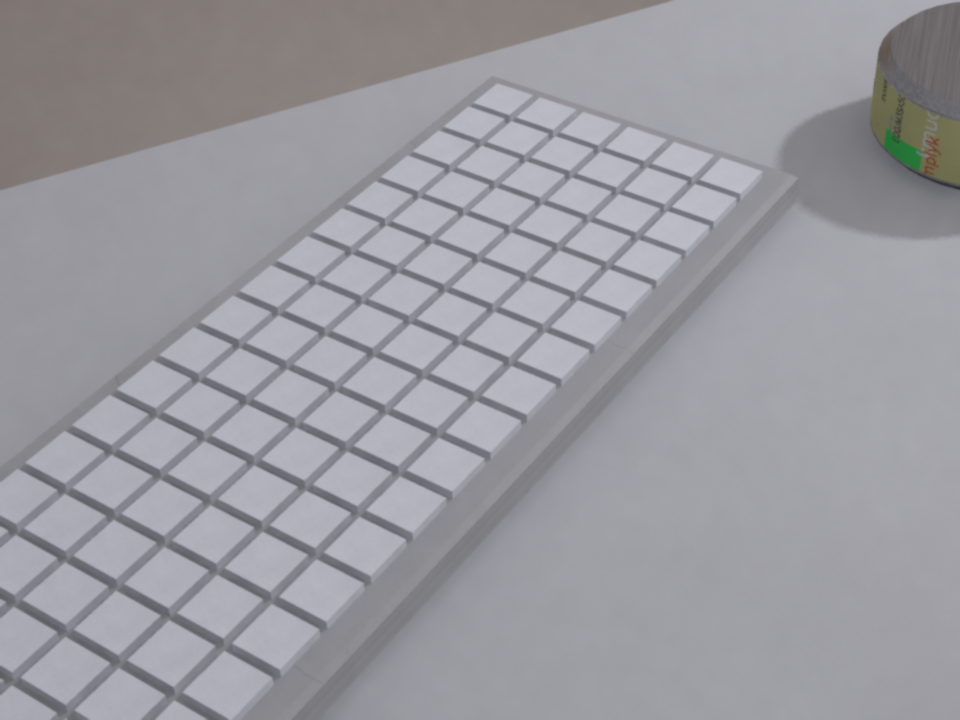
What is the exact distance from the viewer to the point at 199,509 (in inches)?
19.19

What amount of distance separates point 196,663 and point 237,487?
64mm

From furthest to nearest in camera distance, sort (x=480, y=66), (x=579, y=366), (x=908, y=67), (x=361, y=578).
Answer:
(x=480, y=66), (x=908, y=67), (x=579, y=366), (x=361, y=578)

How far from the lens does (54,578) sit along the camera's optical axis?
46.7cm

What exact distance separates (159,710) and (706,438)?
185 mm

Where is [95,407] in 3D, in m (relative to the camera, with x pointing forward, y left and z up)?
(0.519, 0.115, -0.014)

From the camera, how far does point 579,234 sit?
22.74 inches

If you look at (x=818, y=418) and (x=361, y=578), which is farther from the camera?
(x=818, y=418)

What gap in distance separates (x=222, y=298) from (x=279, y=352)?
38 millimetres

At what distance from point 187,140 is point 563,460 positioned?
226 millimetres

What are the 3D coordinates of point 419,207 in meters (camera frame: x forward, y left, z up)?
(0.592, 0.021, 0.052)

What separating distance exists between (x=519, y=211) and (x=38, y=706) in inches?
9.49

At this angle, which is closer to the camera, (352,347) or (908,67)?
(352,347)

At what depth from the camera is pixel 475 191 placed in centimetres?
59.9

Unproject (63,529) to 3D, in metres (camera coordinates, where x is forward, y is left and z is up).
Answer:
(0.481, 0.115, -0.047)

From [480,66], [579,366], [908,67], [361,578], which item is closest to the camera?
[361,578]

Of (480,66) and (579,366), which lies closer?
(579,366)

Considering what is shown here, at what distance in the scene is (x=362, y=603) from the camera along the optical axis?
1.510 feet

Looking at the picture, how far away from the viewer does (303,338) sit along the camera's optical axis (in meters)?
0.541

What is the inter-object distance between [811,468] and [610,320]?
0.078 m

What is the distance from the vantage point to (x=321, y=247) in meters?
0.577

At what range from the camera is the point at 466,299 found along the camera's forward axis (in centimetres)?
55.7

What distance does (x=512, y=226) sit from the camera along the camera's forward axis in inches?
23.04
